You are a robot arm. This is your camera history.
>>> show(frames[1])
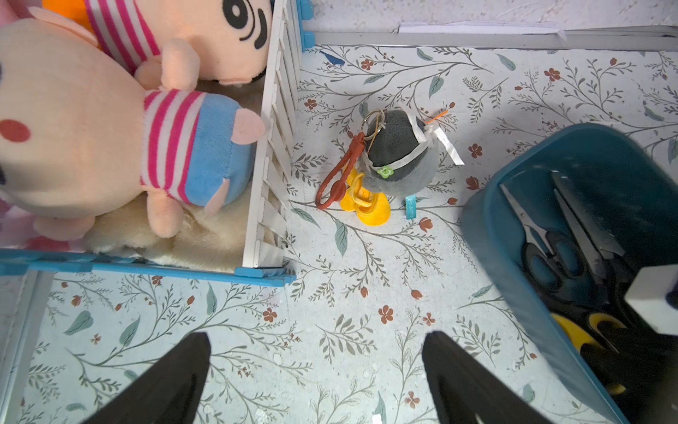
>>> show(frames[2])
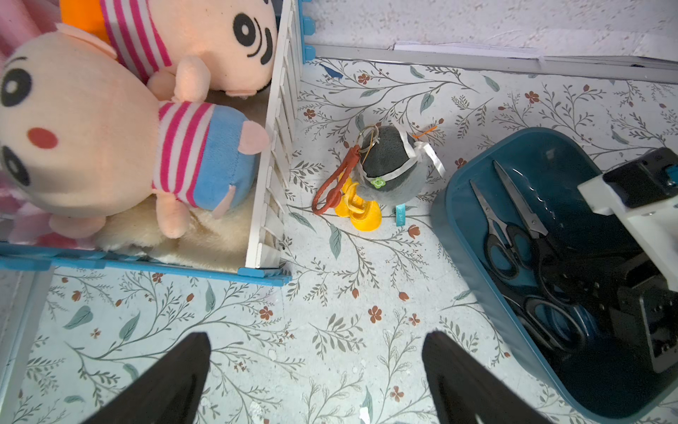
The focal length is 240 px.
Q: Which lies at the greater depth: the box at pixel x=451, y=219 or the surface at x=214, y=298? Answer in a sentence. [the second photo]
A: The more distant is the surface at x=214, y=298.
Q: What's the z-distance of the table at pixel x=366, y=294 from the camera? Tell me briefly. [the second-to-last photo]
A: Somewhere near 25.6 cm.
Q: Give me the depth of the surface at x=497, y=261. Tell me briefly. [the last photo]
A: About 27.6 cm from the camera.
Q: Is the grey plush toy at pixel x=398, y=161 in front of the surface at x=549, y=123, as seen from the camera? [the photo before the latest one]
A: yes
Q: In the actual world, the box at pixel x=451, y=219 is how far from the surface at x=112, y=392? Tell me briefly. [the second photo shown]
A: 39.3 cm
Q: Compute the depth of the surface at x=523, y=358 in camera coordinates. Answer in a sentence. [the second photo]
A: The camera is 24.2 cm from the surface at x=523, y=358.
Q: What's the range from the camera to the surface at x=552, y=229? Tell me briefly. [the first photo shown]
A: 25.6 cm, roughly.
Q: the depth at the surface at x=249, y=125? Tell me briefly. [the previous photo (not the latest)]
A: Somewhere near 18.2 cm.
